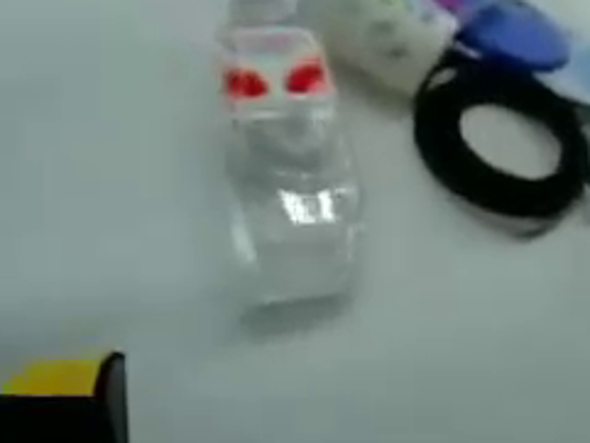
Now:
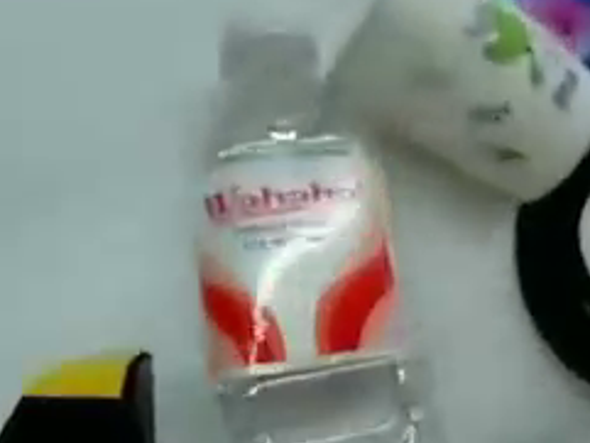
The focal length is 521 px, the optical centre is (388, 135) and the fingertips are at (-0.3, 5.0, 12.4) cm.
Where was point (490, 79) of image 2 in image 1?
[382, 7]
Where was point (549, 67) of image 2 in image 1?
[420, 5]
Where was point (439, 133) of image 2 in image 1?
[354, 44]
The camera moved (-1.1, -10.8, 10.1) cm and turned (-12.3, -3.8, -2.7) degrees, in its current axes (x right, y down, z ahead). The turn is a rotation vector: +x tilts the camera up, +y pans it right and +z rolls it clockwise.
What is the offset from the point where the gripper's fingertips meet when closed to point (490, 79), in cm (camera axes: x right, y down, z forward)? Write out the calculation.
In image 1: (382, 7)
Lens distortion: small
Without the rotation = (382, 7) rotated by (12.3, 3.8, 2.7) degrees = (427, -120)
Disparity in y = -120 - 79 = -199 px
Pixels from centre = -120 - 135 = -255 px
Depth = (focal length · move down - pixels from centre · move ahead) / disparity = (521 · (-10.8) - (-255) · 10.1) / (-199) = (-5626.8 - (-2575.5)) / (-199) = -3051.3 / (-199) = 15.3 cm
Right of the camera = (x - centre x) · depth / focal length = (490 - 388) · 15.3 / 521 = 3.0 cm
Down from the camera = (y - centre y) · depth / focal length = (79 - 135) · 15.3 / 521 = -1.6 cm
From the fingertips = (right, down, depth) - fingertips = (3.0, -1.6, 15.3) - (-0.3, 5.0, 12.4) = (3.3, -6.6, 2.9) cm
Is that point where the fingertips would close? no
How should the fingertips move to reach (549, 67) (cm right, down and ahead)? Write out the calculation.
In image 1: (420, 5)
Lens distortion: small
Without the rotation = (420, 5) rotated by (12.3, 3.8, 2.7) degrees = (469, -121)
Disparity in y = -121 - 67 = -188 px
Pixels from centre = -121 - 135 = -256 px
Depth = (focal length · move down - pixels from centre · move ahead) / disparity = (521 · (-10.8) - (-256) · 10.1) / (-188) = (-5626.8 - (-2585.6)) / (-188) = -3041.2 / (-188) = 16.2 cm
Right of the camera ≈ 5.2 cm
Down from the camera ≈ -2.2 cm
From the fingertips = (right, down, depth) - fingertips = (5.2, -2.2, 16.2) - (-0.3, 5.0, 12.4) = (5.5, -7.2, 3.8) cm
Is that point where the fingertips would close? no
